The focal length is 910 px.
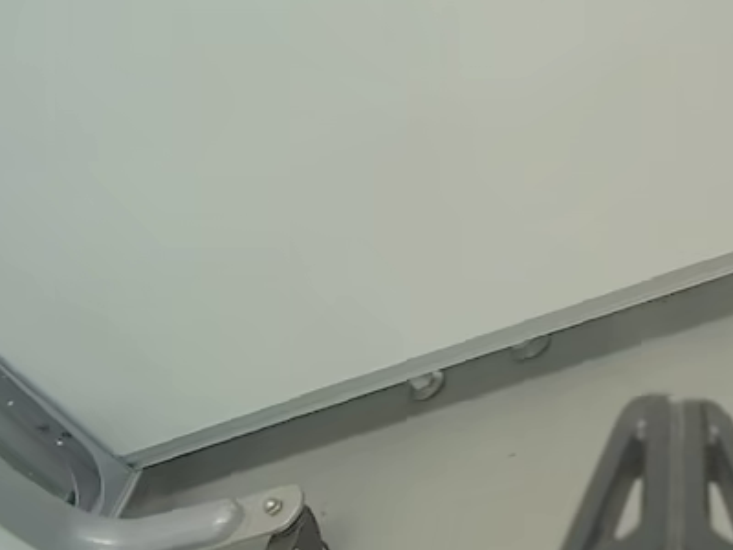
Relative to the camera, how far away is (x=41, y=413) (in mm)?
903

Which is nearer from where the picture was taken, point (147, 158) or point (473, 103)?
point (473, 103)

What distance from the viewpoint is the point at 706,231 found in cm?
66.6

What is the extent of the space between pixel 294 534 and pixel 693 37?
48.9 cm

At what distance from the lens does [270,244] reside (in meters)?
0.752

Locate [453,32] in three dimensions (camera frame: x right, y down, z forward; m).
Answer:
(0.059, -0.160, 0.616)

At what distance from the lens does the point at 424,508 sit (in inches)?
30.29

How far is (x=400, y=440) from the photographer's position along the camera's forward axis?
2.809 feet

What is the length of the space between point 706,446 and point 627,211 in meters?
0.608

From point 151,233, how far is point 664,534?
0.716 metres

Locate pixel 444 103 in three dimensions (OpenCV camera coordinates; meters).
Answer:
(0.055, -0.119, 0.649)

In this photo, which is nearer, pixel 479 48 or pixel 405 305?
pixel 479 48

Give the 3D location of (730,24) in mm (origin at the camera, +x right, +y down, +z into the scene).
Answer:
(236, -169, 568)

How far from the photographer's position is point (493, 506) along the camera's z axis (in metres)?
0.722

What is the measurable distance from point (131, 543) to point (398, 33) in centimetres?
46.4

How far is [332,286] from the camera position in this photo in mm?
767

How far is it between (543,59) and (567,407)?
303 millimetres

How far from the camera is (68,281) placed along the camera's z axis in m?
0.813

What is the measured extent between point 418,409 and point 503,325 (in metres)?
0.158

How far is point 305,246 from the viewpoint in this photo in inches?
29.45
